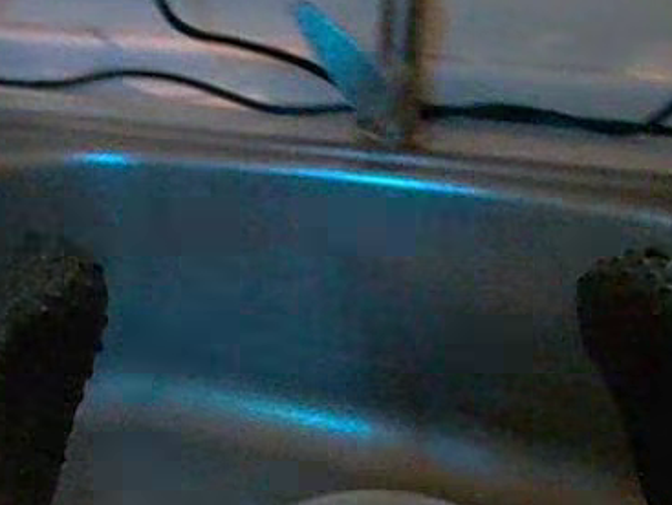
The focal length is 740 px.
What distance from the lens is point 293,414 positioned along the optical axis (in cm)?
42.7

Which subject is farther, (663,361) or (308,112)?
(308,112)

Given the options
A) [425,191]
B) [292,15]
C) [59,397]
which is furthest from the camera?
[292,15]

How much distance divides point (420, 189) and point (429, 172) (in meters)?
0.013

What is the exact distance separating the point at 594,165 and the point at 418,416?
0.163 m

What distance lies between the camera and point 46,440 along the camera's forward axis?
0.077 m

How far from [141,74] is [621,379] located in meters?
0.424

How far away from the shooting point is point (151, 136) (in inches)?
16.31

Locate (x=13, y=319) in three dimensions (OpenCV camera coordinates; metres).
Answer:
(-0.033, 0.007, 0.074)

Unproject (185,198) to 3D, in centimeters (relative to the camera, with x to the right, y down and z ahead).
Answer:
(-8.2, -3.0, 39.6)

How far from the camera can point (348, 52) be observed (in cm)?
36.3

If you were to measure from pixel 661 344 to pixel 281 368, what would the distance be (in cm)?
34.7

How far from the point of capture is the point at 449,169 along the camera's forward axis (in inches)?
14.86

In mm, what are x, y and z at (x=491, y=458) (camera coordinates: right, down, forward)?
(82, 109, 399)

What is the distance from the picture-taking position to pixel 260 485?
1.344 ft

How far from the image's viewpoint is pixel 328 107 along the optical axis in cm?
43.4

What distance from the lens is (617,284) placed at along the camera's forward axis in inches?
3.77

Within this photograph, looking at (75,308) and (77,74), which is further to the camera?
(77,74)

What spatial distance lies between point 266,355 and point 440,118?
0.169 m

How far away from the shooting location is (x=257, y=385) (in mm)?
429

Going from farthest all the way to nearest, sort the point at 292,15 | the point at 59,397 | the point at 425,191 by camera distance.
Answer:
the point at 292,15 → the point at 425,191 → the point at 59,397

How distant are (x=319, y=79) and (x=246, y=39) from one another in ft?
0.172
